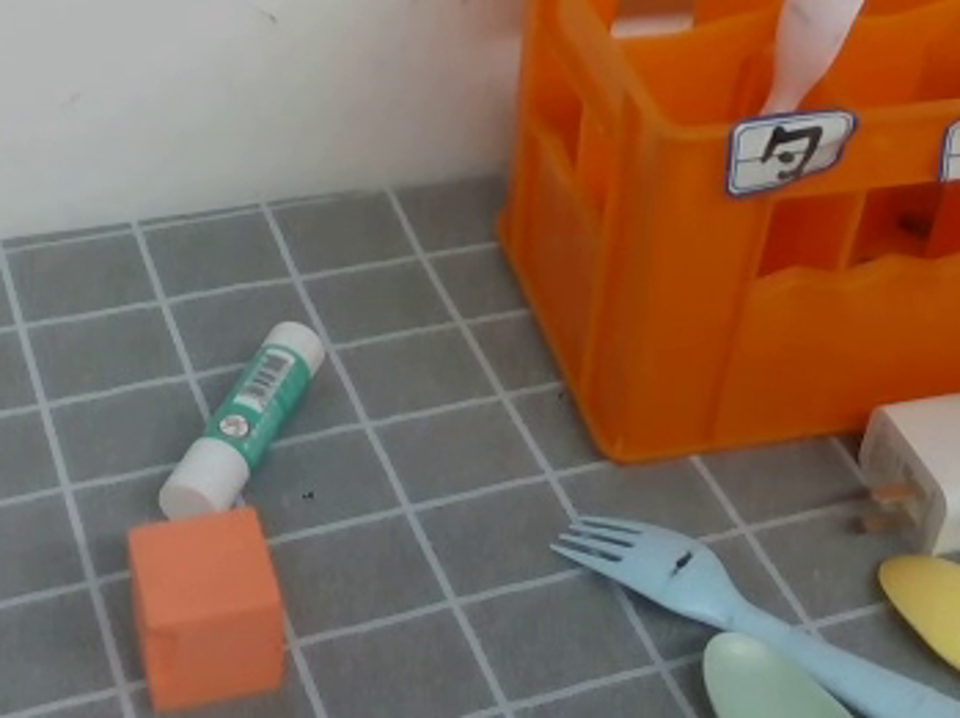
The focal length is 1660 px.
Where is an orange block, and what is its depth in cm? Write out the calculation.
Location: (207, 592)
Edges: (193, 519), (223, 698)
Span in the image = √((223 − 193)² + (698 − 519)²) = 181 px
Physical span ≈ 5.1 cm
Depth = focal length × physical span / span in the image = 1660 × 5.1 / 181 = 46.8 cm
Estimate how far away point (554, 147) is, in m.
0.57
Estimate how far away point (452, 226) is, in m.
0.66
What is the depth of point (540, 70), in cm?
57.9
